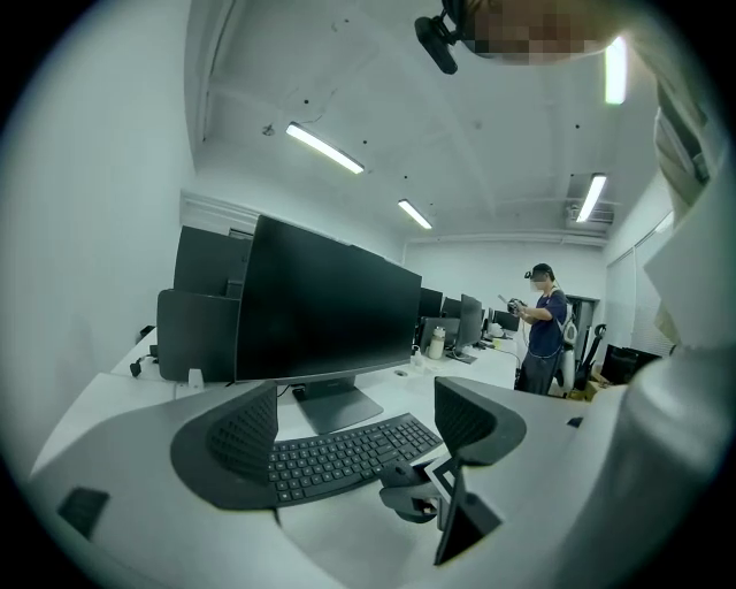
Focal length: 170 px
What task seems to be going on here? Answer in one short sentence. The gripper seems to be reaching for or handling the computer mouse on a desk.
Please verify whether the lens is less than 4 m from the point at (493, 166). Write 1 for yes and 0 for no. 1
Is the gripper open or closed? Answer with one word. Open
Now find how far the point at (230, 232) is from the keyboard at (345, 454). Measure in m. approx 3.57 m
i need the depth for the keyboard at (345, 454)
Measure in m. About 0.26 m.
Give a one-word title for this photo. Office
